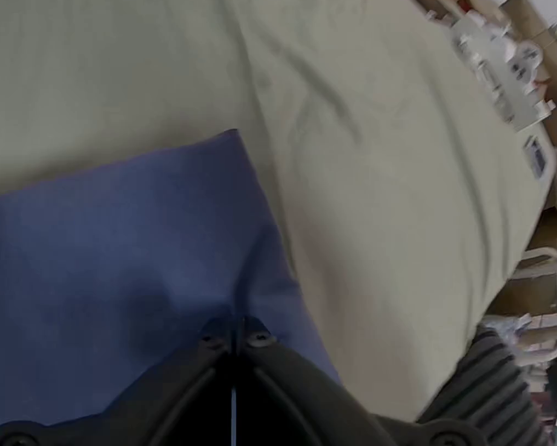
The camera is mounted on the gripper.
Tell me the distance from the camera to pixel 474,73.
0.497 m

Tell me the distance from the camera to pixel 328,310.
0.189 m

Tell me the distance from the camera to pixel 169,24.
0.190 m

Tell me the distance from the camera to pixel 385,390.
0.197 m

Tell me the distance from the camera to pixel 290,261.
0.185 m

